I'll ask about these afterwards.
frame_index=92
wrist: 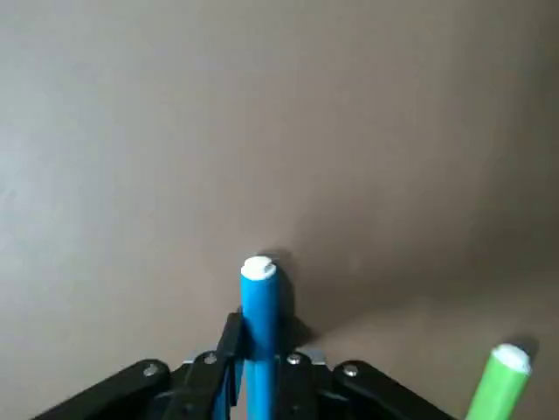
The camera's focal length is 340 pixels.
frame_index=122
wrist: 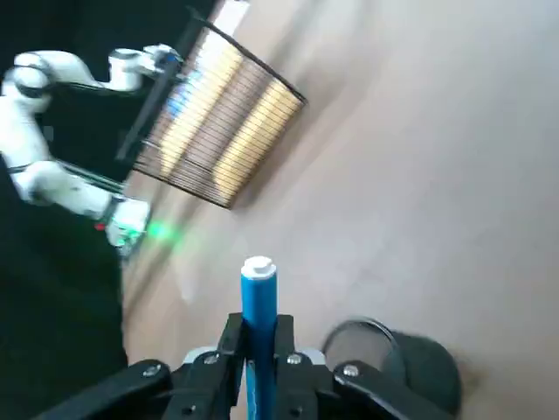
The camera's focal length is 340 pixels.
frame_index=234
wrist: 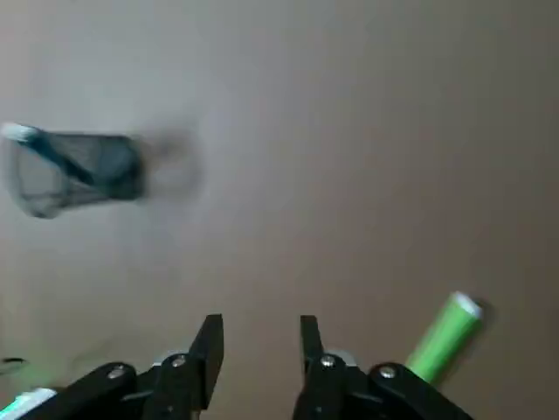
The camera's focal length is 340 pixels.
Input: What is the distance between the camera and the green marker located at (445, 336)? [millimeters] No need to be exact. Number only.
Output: 288
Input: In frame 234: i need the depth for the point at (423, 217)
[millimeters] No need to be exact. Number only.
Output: 269
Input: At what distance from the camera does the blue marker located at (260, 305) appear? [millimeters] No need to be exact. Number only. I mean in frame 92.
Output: 134
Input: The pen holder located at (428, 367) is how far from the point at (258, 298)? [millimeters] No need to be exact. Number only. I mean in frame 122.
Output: 205
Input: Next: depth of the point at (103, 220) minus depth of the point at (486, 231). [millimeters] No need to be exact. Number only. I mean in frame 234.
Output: 160
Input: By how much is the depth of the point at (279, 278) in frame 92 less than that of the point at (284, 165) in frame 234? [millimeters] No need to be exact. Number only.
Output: 152
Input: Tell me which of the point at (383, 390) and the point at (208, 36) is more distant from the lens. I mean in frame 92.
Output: point at (208, 36)
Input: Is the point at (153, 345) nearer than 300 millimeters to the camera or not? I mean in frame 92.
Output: yes
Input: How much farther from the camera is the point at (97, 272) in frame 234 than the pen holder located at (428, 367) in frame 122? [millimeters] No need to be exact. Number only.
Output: 172
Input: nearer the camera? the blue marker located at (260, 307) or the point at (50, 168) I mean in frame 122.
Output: blue marker located at (260, 307)
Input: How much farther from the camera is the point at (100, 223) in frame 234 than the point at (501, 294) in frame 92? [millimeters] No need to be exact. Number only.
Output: 269
